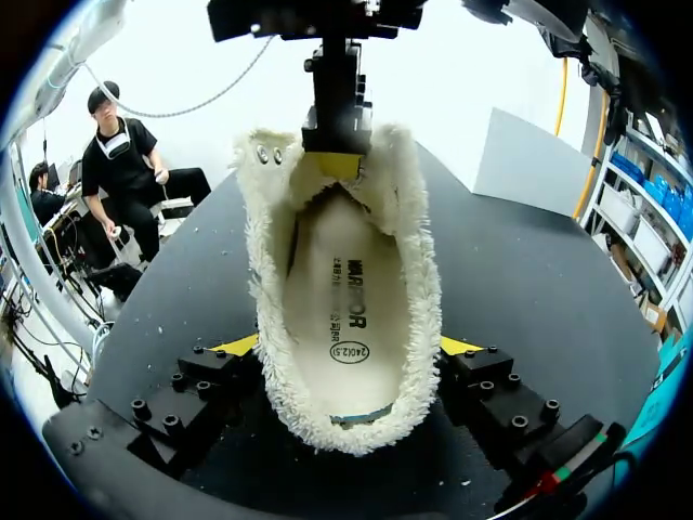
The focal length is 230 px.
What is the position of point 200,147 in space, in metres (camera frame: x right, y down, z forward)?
(-1.080, -0.802, 1.283)

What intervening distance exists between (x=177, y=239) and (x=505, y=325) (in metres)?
0.304

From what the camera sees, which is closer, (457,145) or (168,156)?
(457,145)

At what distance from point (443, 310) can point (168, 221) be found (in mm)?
2208

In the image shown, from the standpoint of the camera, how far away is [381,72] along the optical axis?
1.032 m

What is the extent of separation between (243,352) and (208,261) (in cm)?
12.0

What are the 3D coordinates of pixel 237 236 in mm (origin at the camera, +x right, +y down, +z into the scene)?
(-103, -19, 195)

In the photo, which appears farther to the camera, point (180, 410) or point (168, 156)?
point (168, 156)

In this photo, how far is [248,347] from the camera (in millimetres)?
86

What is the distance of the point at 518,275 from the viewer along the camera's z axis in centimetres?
17.0

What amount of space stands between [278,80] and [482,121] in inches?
53.77

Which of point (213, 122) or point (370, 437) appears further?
point (213, 122)

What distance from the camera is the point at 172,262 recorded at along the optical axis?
0.535 feet

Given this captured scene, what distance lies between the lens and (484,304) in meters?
0.146

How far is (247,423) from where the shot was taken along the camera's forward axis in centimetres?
8.3

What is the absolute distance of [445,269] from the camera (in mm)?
174

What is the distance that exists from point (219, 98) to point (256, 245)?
164.8cm

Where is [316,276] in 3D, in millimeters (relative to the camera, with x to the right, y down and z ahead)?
(-18, 11, 128)

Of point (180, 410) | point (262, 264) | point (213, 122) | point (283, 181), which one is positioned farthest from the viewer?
point (213, 122)

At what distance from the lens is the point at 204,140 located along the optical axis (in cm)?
124.8

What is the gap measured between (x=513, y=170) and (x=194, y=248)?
43.1 cm

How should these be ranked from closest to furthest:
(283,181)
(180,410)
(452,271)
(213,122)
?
(180,410) → (283,181) → (452,271) → (213,122)

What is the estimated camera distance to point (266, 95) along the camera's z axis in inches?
43.98
